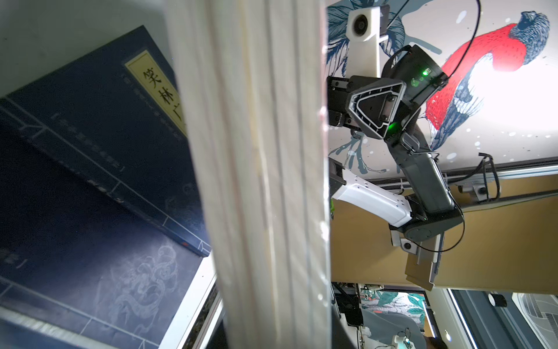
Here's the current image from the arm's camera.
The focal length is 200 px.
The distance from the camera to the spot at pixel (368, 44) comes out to 253 millimeters.
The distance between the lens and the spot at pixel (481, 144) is 630 millimeters.
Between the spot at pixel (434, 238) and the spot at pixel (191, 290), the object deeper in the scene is the spot at pixel (434, 238).
